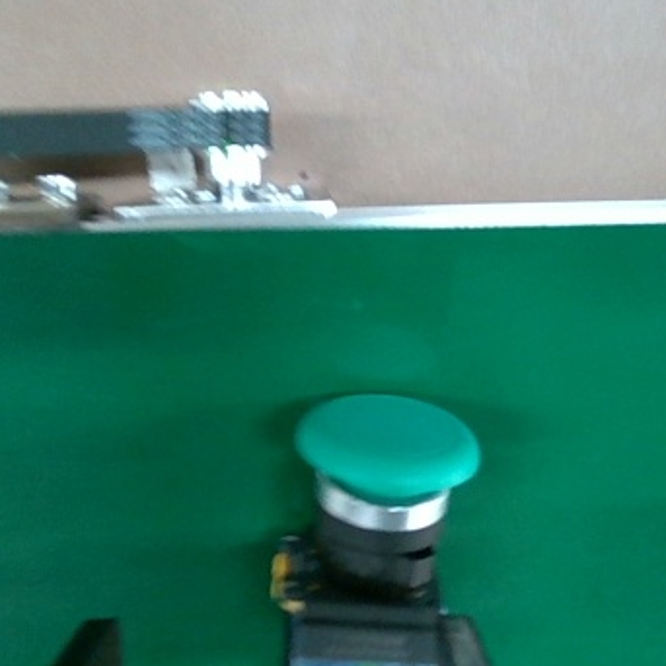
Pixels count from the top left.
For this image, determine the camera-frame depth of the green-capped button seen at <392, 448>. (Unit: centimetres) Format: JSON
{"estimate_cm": 16.5}
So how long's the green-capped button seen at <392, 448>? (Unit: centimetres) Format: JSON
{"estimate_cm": 4.0}
